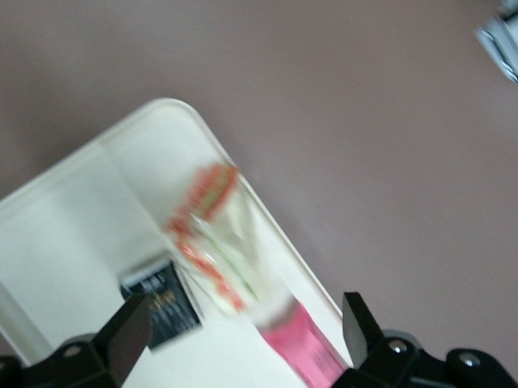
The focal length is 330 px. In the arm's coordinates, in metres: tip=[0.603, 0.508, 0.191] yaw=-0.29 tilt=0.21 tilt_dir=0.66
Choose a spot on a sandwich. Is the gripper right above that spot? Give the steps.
Sandwich: pixel (217, 233)
Spot straight below the gripper: (239, 242)
Offset right in the image ≈ -0.022 m
Offset up in the image ≈ 0.010 m
Image right, in the arm's axes = (cos(yaw), sin(yaw)) = (cos(-0.29), sin(-0.29)) = (0.958, -0.286)
Image up, in the arm's axes = (-sin(yaw), cos(yaw)) = (0.286, 0.958)
Move = offset right × image right + offset up × image up = -0.022 × (0.958, -0.286) + 0.010 × (0.286, 0.958) = (-0.018, 0.016) m
New position = tip + move = (0.603, 0.508) + (-0.018, 0.016) = (0.585, 0.524) m
Distance to move = √((-0.018)² + 0.016²) = 0.024 m
Lined up (within 0.02 m)? 0.024 ≥ 0.02, so no
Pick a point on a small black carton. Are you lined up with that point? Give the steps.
Small black carton: pixel (161, 307)
Spot straight below the gripper: (239, 242)
Offset right in the image ≈ -0.075 m
Offset up in the image ≈ -0.056 m
Image right, in the arm's axes = (cos(yaw), sin(yaw)) = (cos(-0.29), sin(-0.29)) = (0.958, -0.286)
Image up, in the arm's axes = (-sin(yaw), cos(yaw)) = (0.286, 0.958)
Move = offset right × image right + offset up × image up = -0.075 × (0.958, -0.286) + (-0.056) × (0.286, 0.958) = (-0.088, -0.032) m
New position = tip + move = (0.603, 0.508) + (-0.088, -0.032) = (0.515, 0.476) m
Distance to move = √((-0.088)² + (-0.032)²) = 0.094 m
Lined up (within 0.02 m)? 0.094 ≥ 0.02, so no
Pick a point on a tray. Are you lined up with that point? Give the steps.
Tray: pixel (69, 225)
Spot straight below the gripper: (239, 242)
Offset right in the image ≈ -0.168 m
Offset up in the image ≈ 0.022 m
Image right, in the arm's axes = (cos(yaw), sin(yaw)) = (cos(-0.29), sin(-0.29)) = (0.958, -0.286)
Image up, in the arm's axes = (-sin(yaw), cos(yaw)) = (0.286, 0.958)
Move = offset right × image right + offset up × image up = -0.168 × (0.958, -0.286) + 0.022 × (0.286, 0.958) = (-0.155, 0.069) m
New position = tip + move = (0.603, 0.508) + (-0.155, 0.069) = (0.448, 0.577) m
Distance to move = √((-0.155)² + 0.069²) = 0.170 m
Lined up (within 0.02 m)? 0.170 ≥ 0.02, so no
